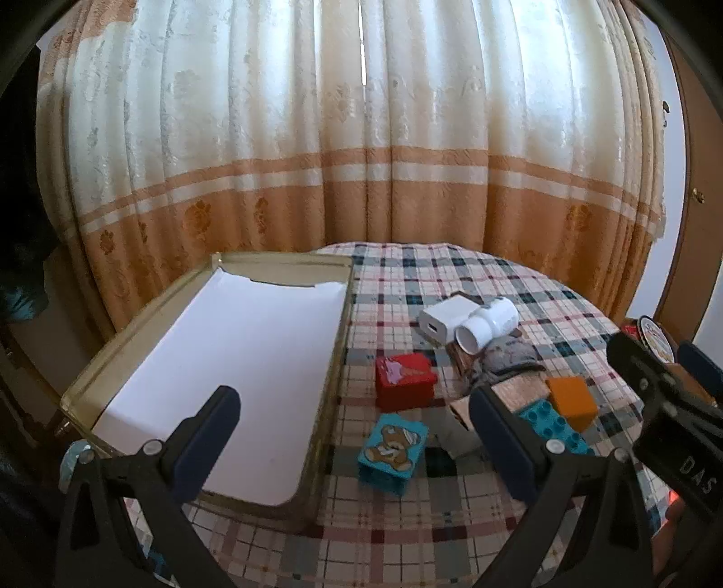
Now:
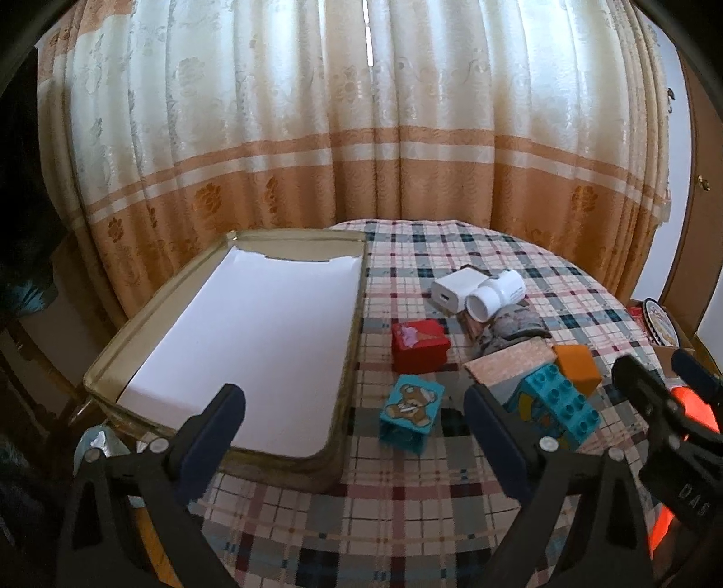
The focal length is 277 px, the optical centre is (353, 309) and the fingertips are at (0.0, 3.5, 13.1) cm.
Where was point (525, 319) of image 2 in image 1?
[517, 352]
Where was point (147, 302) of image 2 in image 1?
[129, 324]
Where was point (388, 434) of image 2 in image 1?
[367, 477]
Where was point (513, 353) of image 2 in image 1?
[504, 390]
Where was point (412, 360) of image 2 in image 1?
[396, 396]
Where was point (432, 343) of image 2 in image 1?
[417, 378]
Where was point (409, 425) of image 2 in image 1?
[389, 469]
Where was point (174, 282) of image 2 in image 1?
[158, 303]
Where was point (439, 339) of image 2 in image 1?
[425, 375]
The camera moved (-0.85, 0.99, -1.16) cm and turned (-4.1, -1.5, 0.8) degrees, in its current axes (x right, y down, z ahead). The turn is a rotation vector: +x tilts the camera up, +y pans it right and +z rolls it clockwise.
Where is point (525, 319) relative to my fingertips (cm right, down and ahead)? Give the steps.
In image 1: (517, 352)
Lens distortion: too large to triangulate
Depth ≈ 18.9 cm
Right of the camera ≈ 13.6 cm
Down from the camera ≈ 0.8 cm
Offset = (right, down, depth) - fingertips = (13.6, 0.8, 18.9) - (0.0, 3.5, 13.1) = (13.6, -2.7, 5.8) cm
Between the fingers? no
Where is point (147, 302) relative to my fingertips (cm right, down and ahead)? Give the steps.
In image 1: (129, 324)
Lens distortion: too large to triangulate
Depth ≈ 20.6 cm
Right of the camera ≈ -19.2 cm
Down from the camera ≈ -0.7 cm
Offset = (right, down, depth) - fingertips = (-19.2, -0.7, 20.6) - (0.0, 3.5, 13.1) = (-19.2, -4.2, 7.5) cm
Between the fingers? no
